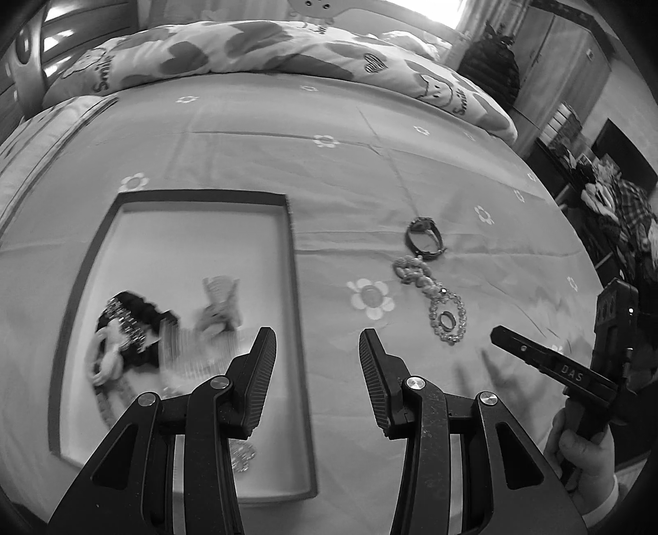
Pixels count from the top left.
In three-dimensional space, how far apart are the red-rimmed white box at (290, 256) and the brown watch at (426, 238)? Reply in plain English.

Roughly 0.200 m in a straight line.

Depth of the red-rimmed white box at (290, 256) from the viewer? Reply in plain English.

It's about 0.234 m away.

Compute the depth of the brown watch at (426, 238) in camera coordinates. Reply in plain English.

About 0.325 m.

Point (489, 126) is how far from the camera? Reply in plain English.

Depth: 0.800 m.

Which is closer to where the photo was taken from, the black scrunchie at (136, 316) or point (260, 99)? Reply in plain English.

The closer one is the black scrunchie at (136, 316).

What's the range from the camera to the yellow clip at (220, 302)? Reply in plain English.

0.178 m or so.

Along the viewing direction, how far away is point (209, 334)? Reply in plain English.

It's about 0.178 m away.

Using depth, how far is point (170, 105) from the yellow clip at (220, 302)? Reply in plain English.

About 0.505 m apart.

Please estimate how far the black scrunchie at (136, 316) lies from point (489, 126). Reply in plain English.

Best guess: 1.300 m.

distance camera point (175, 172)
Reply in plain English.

The camera is 0.290 m from point (175, 172).

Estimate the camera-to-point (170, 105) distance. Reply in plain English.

Its depth is about 0.397 m.

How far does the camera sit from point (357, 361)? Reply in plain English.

About 0.207 m.

